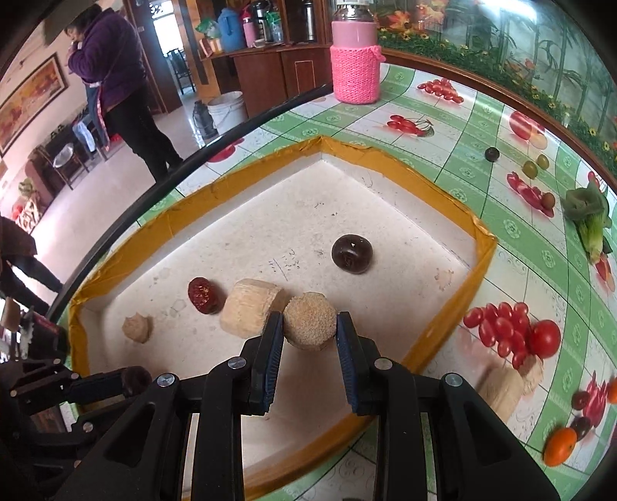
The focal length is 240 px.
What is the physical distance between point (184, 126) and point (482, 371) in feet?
9.527

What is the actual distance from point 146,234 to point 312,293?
145 millimetres

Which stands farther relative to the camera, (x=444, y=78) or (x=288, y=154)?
(x=444, y=78)

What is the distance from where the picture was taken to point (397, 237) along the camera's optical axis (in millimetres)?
175

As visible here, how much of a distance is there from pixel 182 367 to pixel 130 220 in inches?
7.31

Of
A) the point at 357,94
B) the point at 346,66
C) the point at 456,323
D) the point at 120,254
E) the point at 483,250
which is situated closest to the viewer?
the point at 456,323

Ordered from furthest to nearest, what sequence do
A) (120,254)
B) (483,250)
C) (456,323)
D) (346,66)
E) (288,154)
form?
(346,66) > (288,154) > (120,254) > (483,250) > (456,323)

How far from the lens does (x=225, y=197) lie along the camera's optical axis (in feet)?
0.632

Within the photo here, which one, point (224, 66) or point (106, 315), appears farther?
point (224, 66)

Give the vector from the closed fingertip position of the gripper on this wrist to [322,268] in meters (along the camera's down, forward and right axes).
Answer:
(-0.029, 0.039, 0.010)

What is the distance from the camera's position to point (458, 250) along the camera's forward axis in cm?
15.1

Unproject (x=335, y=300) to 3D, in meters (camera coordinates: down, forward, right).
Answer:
(0.028, 0.155, 0.019)

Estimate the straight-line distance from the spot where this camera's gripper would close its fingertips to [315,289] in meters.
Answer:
0.035

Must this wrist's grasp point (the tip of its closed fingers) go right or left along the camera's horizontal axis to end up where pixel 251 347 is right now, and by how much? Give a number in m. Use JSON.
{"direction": "left", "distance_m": 0.024}

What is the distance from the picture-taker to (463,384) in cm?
6.0

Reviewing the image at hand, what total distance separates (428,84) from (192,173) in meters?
0.455

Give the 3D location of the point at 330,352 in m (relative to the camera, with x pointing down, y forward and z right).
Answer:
(0.058, 0.136, 0.015)

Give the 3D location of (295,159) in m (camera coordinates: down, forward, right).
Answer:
(-0.092, 0.210, -0.010)

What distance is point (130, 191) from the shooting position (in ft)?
5.144

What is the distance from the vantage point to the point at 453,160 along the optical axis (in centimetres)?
22.6

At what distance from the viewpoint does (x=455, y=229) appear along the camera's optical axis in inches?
5.70

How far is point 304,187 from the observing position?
0.212 m

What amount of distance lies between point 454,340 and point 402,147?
0.218 meters

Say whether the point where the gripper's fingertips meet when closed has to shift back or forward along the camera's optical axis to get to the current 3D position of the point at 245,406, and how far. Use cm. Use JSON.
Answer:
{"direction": "back", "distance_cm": 6.5}

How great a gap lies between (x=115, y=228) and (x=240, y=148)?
0.183 m

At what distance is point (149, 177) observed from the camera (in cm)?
161.7

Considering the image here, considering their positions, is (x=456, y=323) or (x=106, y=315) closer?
(x=456, y=323)
